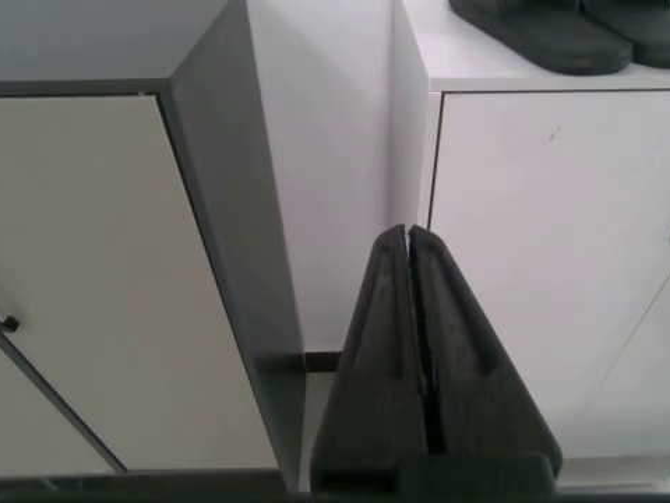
- How far away does the point at (517, 241) sit from the point where this was shot? Give it in m.
- Approximately 0.365 m.
- camera to the point at (289, 144) distance pls
Give it in m.
- I'd say 0.603 m.
- What depth does the camera see the point at (656, 126) at? Give it in m.
- Close to 0.292 m.
- If I drew a straight line from the point at (656, 126) to the point at (116, 112), how long would it be? Give it in m.
- Estimated: 0.363 m.
- I'm trying to figure out how much farther back the point at (39, 324) is than the point at (441, 41). Any idea? Give it in m.
- Something like 0.143 m.
- Less than 0.1 m from the camera: is that where the point at (416, 57) is?
- Nope.
- Estimate how far from the lens the point at (116, 112) is. Give it in m.
- I'd estimate 0.314 m.
